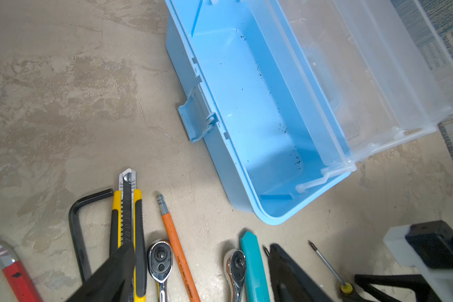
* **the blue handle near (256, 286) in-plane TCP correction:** right 7 centimeters, down 14 centimeters
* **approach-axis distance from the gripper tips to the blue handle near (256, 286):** 6 centimeters
